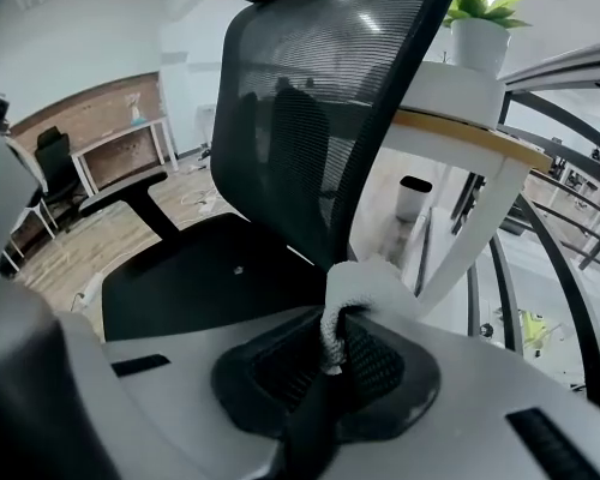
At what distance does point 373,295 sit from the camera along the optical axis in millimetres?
99

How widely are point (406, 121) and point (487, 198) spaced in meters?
0.208

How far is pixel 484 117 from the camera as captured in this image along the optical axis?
0.145 metres

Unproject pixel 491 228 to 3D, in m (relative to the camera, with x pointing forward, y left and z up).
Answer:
(0.227, -0.357, 0.010)

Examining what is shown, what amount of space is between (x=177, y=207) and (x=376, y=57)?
5.961 feet

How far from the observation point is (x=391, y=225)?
1.153 m

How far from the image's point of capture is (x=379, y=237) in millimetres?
1092

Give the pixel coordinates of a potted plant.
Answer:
[481, 29]

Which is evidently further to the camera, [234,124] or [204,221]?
[204,221]

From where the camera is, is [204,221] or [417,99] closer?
[417,99]

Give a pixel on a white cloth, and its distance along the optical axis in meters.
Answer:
(361, 295), 0.099 meters

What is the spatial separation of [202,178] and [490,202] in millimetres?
2332

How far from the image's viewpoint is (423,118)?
19.5 cm

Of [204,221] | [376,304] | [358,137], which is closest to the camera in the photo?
[376,304]

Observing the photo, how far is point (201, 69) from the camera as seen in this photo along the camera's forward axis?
2.065m

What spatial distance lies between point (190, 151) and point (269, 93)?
3279 mm

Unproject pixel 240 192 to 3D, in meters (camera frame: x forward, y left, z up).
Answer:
(0.414, 0.141, 0.108)

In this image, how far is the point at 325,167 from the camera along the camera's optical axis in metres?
0.214

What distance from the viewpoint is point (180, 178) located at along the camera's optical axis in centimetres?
198.2
